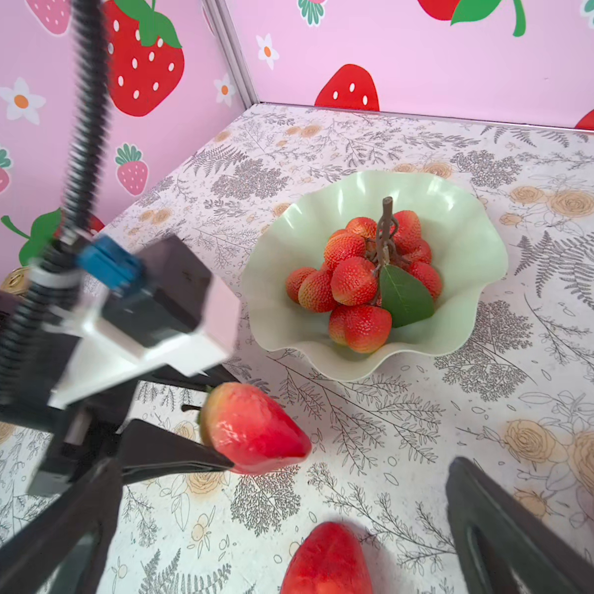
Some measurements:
> Does the gripper have to shift right to be in line with the pale green fruit bowl at pixel 469,254, which stays put? Answer in JSON.
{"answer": true}
> Would moving the green leaf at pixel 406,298 left or right bring it to the horizontal centre of the image? Answer in JSON.
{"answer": "left"}
